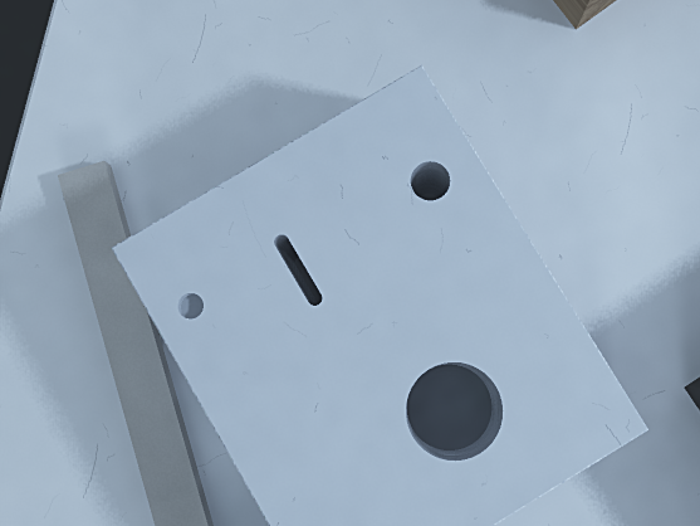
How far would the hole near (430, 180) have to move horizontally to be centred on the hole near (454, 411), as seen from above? ~7.7 cm
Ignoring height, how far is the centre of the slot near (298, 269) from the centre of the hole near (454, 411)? ~7.0 cm
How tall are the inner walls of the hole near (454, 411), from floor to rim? ~5.4 cm
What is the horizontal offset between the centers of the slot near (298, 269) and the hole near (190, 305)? ~3.8 cm
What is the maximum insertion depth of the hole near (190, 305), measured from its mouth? ~0.5 cm
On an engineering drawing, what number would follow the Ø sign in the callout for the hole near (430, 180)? ~1.4 cm
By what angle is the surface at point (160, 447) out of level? ~0 degrees
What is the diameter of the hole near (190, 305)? ~0.9 cm
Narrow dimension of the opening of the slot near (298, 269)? ~0.5 cm
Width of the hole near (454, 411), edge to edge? ~3.2 cm
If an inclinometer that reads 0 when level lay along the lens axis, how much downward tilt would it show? ~83 degrees
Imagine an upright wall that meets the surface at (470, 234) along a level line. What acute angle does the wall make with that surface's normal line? ~0 degrees
